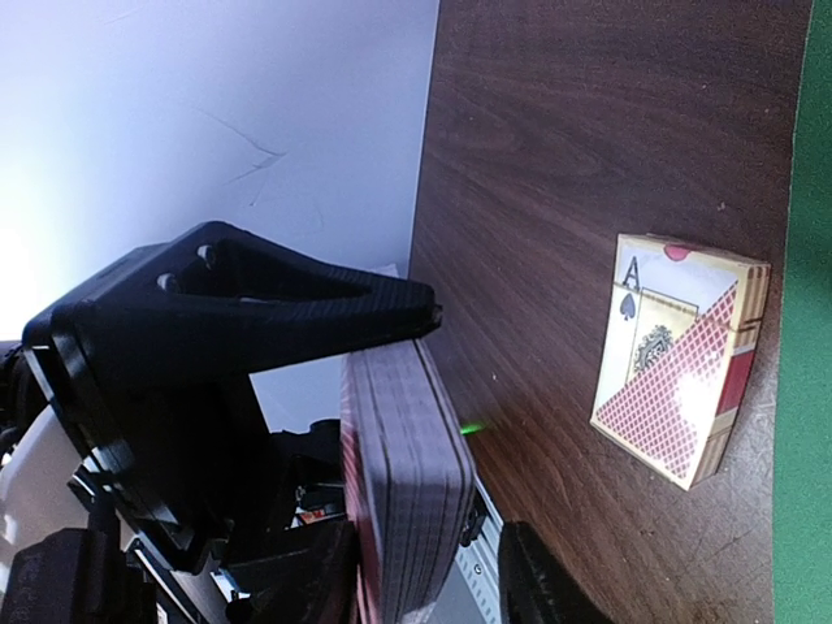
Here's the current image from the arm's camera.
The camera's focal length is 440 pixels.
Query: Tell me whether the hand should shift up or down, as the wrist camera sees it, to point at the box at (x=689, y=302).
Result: up
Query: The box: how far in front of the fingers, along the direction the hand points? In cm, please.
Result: 6.9 cm
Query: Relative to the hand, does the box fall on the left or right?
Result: right
